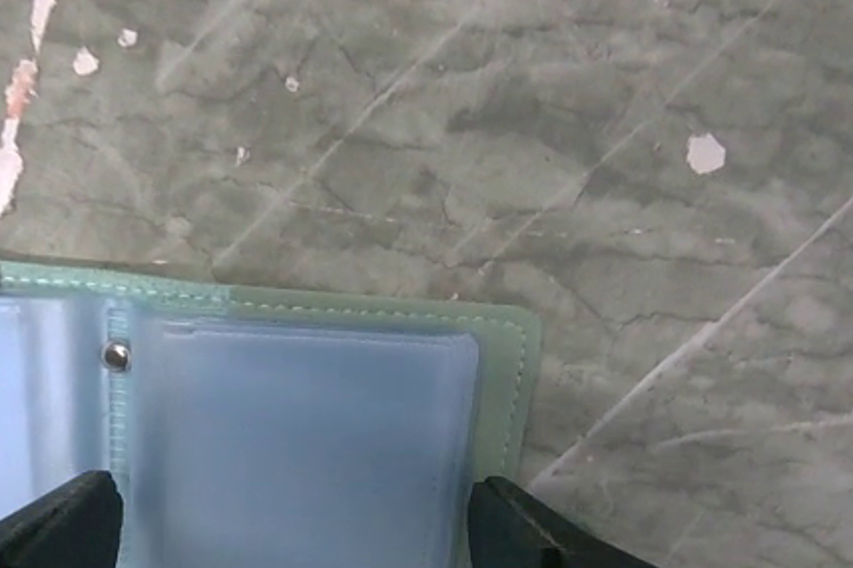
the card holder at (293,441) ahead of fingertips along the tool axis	0.9 cm
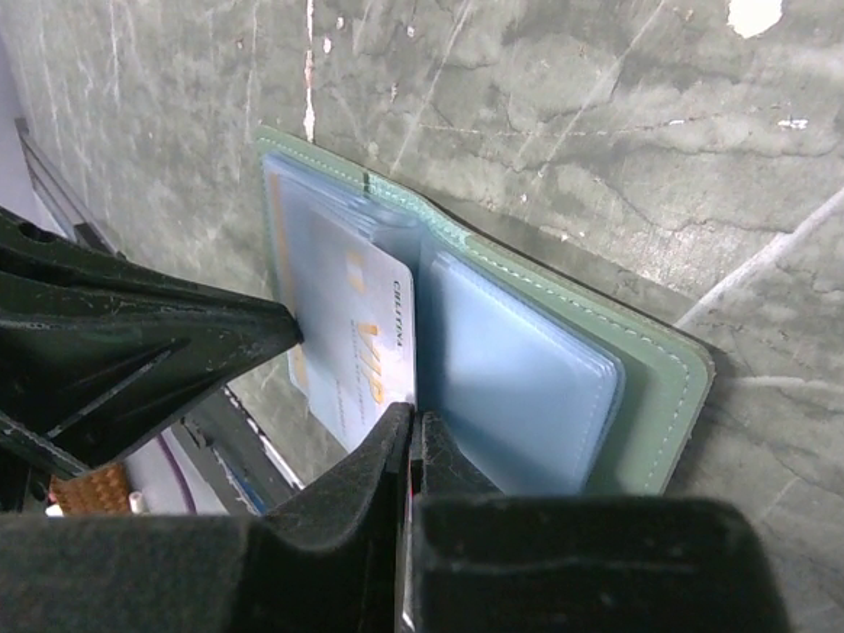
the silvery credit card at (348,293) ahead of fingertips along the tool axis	3.3 cm
